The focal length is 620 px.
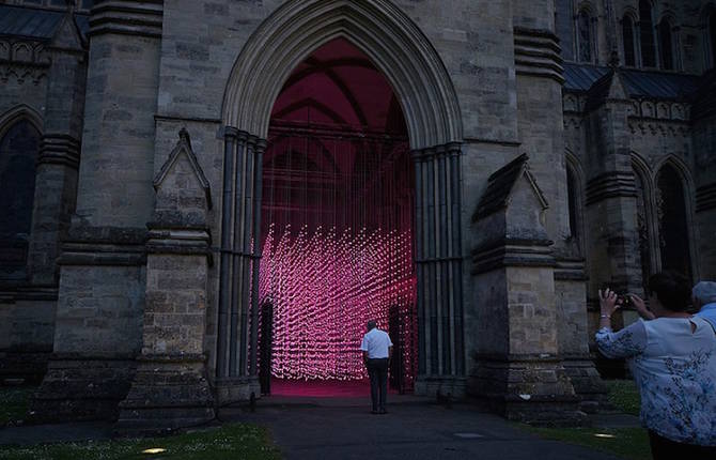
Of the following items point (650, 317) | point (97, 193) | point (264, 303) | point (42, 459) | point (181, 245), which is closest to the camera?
point (650, 317)

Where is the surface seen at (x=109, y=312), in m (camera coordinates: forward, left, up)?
(10.52, 4.20, -1.40)

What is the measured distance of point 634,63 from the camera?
26.7 meters

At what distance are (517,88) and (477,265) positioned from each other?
4.36 meters

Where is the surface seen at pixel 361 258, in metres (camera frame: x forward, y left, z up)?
(17.09, -0.10, -0.78)

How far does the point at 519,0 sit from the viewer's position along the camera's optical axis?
45.2 ft

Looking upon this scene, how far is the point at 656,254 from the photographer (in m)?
22.7

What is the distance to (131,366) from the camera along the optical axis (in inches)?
403

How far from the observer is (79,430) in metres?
8.72

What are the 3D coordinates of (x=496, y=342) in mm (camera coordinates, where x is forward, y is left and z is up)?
(10461, -2324, -1894)

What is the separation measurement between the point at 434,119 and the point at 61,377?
8.29m

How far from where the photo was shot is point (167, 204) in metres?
9.43

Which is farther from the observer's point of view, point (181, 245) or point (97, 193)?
point (97, 193)

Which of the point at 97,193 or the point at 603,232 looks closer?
the point at 97,193

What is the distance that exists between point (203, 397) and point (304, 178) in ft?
28.2

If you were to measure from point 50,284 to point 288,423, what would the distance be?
983 cm

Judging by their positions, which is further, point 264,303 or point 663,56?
point 663,56

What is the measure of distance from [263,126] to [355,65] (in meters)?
6.80

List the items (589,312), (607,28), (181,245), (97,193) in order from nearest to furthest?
(181,245)
(97,193)
(589,312)
(607,28)

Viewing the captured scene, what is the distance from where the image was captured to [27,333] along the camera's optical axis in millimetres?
15078

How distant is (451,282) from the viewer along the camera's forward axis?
12.0 metres

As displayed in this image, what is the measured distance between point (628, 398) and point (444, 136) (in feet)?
21.5

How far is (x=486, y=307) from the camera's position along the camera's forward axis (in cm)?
1107
